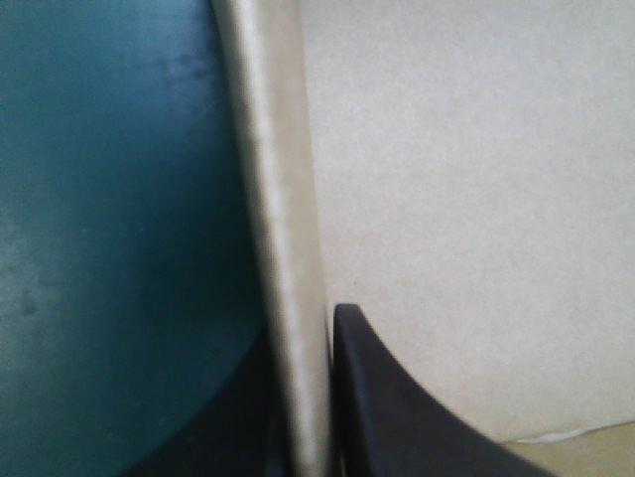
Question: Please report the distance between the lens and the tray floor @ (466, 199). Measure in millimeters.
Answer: 153 mm

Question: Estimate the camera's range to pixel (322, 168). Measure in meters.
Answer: 0.146 m

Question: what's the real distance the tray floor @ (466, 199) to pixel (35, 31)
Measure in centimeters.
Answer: 13.1 cm

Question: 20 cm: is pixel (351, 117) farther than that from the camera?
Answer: Nope

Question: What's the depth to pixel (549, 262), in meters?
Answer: 0.160 m

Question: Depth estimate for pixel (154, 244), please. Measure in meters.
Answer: 0.148 m

